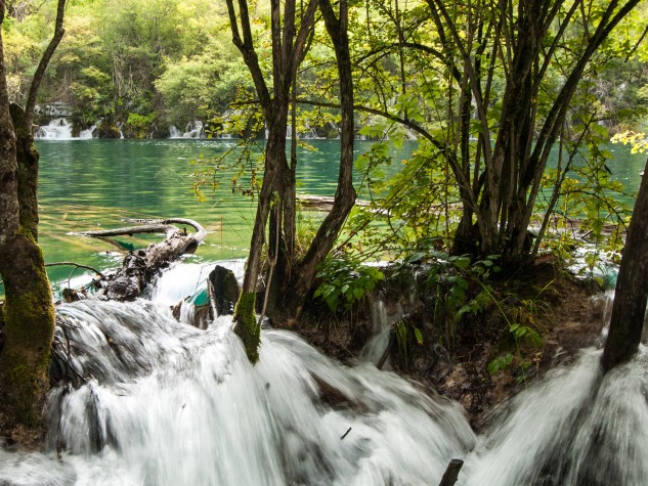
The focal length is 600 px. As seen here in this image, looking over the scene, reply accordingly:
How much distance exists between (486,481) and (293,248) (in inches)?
76.7

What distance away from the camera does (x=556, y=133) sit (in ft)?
13.1

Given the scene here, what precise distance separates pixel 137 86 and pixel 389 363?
45.4 meters

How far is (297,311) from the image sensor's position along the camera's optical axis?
430 centimetres

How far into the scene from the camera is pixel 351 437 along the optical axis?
3.46 m

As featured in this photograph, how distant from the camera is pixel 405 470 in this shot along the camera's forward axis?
3324 millimetres

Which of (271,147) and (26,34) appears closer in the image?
(271,147)

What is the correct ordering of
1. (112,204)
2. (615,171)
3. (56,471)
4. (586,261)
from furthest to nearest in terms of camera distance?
1. (615,171)
2. (112,204)
3. (586,261)
4. (56,471)

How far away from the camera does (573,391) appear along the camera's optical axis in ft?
11.6

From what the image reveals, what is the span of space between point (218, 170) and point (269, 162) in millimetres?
1056

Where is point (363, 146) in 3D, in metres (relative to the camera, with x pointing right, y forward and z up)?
(1.77, 28.18, 4.39)

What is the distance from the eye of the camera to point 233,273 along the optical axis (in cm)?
557

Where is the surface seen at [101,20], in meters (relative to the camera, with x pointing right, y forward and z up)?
(-17.08, 45.86, 17.01)

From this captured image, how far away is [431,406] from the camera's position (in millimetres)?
3796

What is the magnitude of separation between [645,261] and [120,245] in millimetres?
6450

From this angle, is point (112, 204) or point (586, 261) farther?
point (112, 204)

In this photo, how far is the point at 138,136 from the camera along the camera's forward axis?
43.0m

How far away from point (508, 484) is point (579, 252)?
8.60ft

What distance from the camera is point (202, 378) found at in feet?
11.4

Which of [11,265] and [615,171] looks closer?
[11,265]

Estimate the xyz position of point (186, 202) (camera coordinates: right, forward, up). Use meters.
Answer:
(-2.91, 12.59, 0.86)

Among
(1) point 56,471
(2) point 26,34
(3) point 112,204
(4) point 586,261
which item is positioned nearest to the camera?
(1) point 56,471

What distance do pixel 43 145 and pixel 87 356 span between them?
33.6 m
